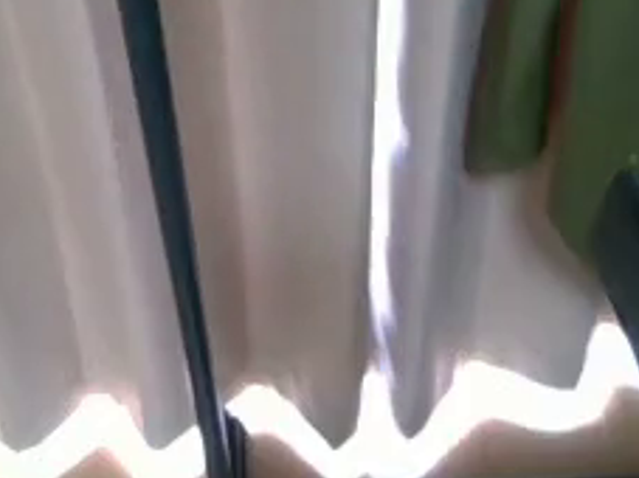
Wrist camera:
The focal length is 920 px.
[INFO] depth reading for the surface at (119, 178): 28.8 inches.
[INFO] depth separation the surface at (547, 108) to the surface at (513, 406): 15.2 inches.
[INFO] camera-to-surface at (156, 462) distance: 41.4 inches.
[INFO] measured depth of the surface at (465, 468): 42.4 inches.
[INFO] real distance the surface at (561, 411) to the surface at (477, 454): 4.2 inches.
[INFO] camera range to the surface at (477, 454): 42.7 inches.
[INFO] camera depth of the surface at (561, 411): 43.0 inches.
